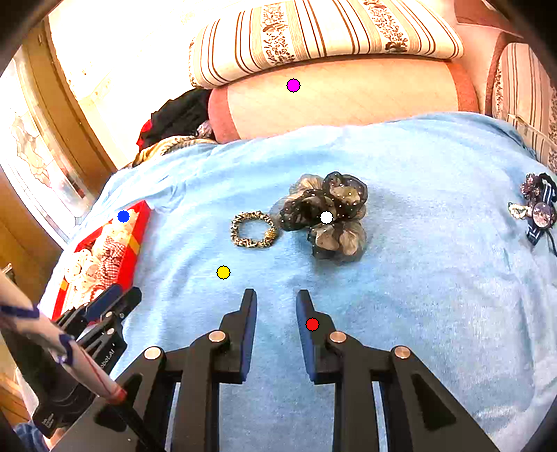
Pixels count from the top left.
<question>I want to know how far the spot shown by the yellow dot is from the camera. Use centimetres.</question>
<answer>23.8cm.</answer>
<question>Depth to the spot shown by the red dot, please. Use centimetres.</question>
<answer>9.0cm.</answer>
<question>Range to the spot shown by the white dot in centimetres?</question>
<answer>18.5cm.</answer>
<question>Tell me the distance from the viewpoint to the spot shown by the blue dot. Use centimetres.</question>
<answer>34.7cm.</answer>
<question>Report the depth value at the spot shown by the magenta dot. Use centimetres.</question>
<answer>42.3cm.</answer>
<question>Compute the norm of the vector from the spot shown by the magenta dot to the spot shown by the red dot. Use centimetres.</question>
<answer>53.7cm.</answer>
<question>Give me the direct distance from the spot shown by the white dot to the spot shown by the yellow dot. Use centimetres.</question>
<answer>12.9cm.</answer>
